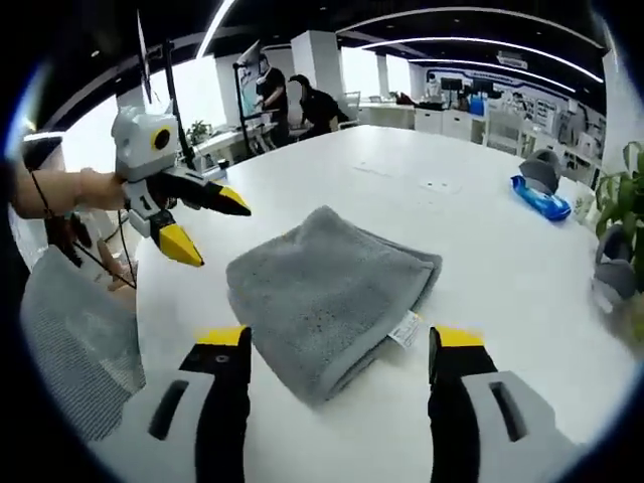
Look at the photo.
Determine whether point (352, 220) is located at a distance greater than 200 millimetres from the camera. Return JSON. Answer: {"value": true}
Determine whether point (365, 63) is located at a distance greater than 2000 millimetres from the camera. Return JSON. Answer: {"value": true}
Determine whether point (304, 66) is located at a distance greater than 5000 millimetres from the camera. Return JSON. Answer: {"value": false}
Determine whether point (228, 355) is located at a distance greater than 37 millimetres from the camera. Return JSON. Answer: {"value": true}
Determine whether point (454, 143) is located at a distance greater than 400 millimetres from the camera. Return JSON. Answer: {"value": true}
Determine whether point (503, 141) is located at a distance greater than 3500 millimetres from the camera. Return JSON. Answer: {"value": false}
